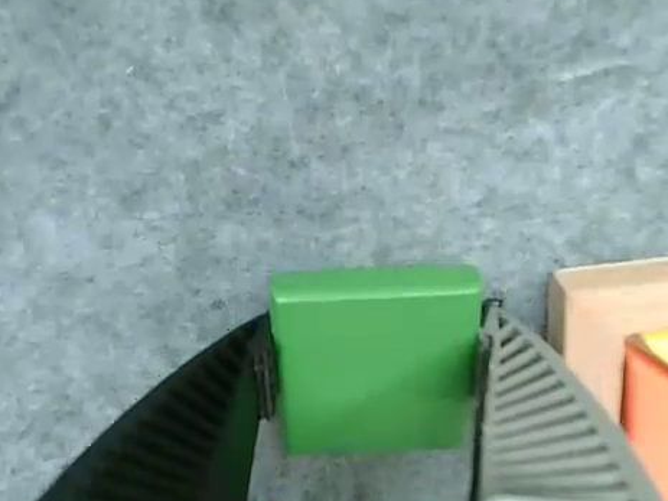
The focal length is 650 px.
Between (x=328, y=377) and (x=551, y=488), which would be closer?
(x=551, y=488)

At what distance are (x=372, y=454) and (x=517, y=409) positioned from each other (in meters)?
0.041

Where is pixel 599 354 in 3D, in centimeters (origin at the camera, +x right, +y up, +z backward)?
(4.4, -1.7, -10.9)

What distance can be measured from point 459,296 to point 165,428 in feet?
0.164

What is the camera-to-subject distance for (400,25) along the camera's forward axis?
8.9 centimetres

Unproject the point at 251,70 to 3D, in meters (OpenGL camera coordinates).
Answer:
(-0.012, 0.025, -0.091)

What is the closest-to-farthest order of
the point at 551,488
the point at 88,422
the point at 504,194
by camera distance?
the point at 551,488 → the point at 504,194 → the point at 88,422

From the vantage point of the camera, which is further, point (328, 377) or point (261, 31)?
point (328, 377)

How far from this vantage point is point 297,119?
0.310 ft

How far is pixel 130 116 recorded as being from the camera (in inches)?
3.70

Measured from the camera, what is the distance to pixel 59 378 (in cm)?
11.6

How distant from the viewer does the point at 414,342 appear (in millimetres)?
111

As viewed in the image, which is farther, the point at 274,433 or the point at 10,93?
the point at 274,433

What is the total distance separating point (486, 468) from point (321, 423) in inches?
1.65

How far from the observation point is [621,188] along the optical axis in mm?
101

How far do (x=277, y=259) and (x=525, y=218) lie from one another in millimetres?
40

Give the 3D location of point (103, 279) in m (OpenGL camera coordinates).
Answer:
(-0.038, -0.005, -0.106)

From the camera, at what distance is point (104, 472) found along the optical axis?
8.7 cm

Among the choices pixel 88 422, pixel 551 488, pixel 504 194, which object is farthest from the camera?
pixel 88 422

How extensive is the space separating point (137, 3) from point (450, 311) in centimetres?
6.6

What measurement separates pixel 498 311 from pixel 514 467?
0.112 feet

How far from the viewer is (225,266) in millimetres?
106

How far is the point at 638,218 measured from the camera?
0.103 m
